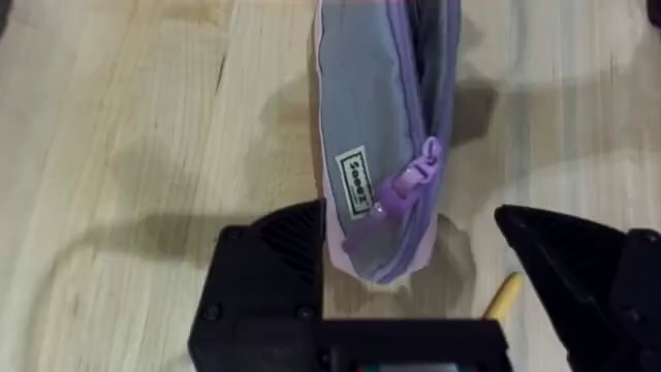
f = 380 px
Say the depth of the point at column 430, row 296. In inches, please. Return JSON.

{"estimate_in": 10.6}

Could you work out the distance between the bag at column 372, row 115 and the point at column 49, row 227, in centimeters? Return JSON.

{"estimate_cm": 20.5}

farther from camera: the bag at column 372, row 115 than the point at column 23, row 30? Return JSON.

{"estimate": false}

